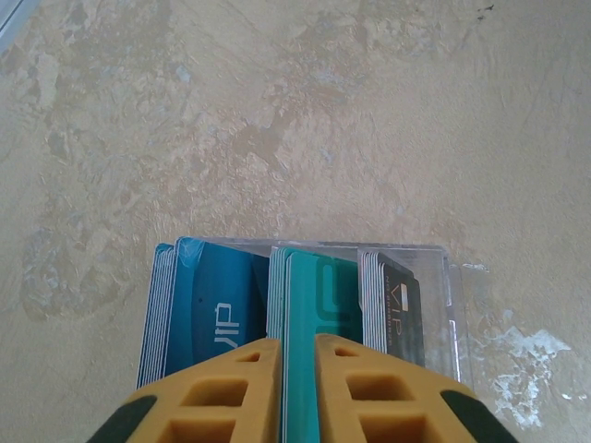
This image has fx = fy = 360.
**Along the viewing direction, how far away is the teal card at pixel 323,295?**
0.139 m.

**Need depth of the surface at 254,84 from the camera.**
0.234 m.

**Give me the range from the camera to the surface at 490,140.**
0.199 m.

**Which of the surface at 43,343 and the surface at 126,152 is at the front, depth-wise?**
The surface at 43,343.

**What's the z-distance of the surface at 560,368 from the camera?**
0.162 m.

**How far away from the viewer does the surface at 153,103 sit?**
0.241 m.

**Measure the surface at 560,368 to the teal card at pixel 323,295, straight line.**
0.119 m.

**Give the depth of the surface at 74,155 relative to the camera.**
0.238 m.

